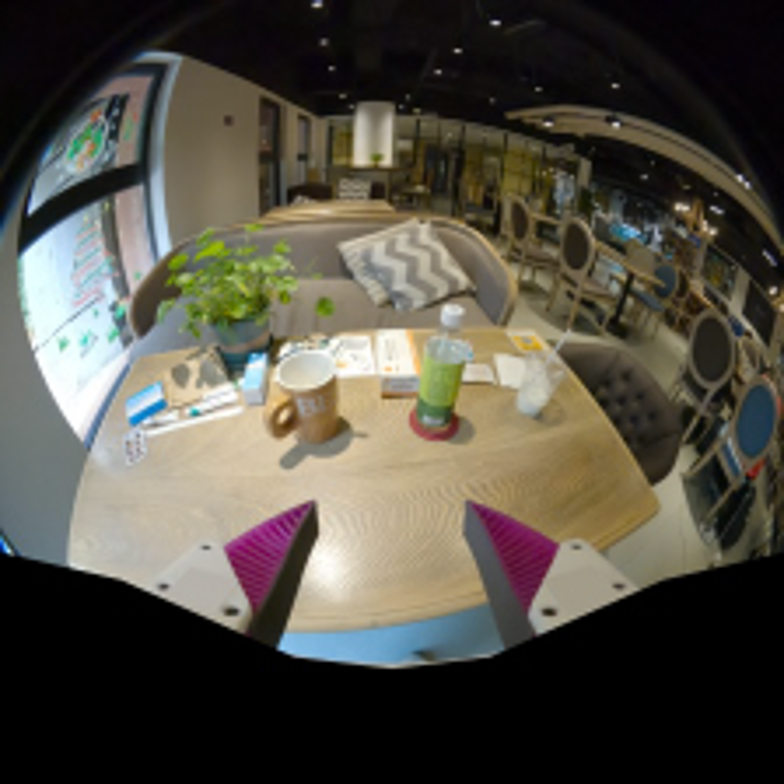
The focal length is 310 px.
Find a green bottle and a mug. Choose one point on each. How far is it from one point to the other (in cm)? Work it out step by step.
Green bottle: at (446, 351), depth ≈ 41.7 cm
Mug: at (299, 411), depth ≈ 42.1 cm
Gap in the image plane ≈ 22.3 cm
Depth gap = 42.1 − 41.7 = 0.4 cm
Distance = √(gap in the image plane² + depth gap²) = √(22.3² + 0.4²) = 22.3 cm
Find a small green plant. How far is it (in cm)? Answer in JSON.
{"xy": [236, 285], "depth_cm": 49.0}
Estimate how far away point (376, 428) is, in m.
0.517
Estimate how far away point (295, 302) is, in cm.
128.8
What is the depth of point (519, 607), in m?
0.065
